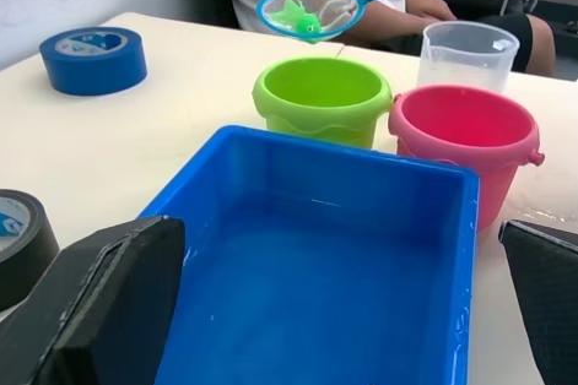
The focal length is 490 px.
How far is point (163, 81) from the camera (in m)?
0.598
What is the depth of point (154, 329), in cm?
7.7
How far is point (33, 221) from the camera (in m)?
0.302
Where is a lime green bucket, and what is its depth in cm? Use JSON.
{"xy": [344, 93], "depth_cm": 43.5}
